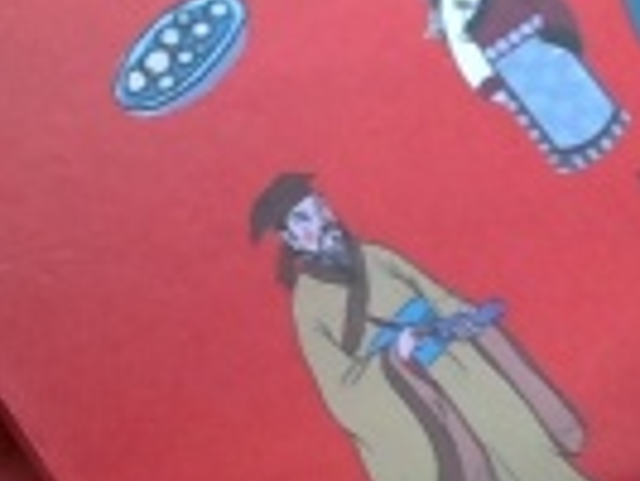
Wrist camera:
Less than 0.04 meters between the lens and the spot at pixel (575, 55)? Yes or no? no
What's the z-distance of the spot at pixel (570, 2) from the camera? I need it in meters. Round it. Number only. 0.10
Range to the spot at pixel (238, 435)? I need it in meters. Round it. Number only. 0.09
Estimate the camera's range to the spot at pixel (315, 21). I need it in meters. Round it. Number only. 0.10
Guess how far the spot at pixel (425, 113) is from the lens. I need it in meters. Round it. Number only. 0.10
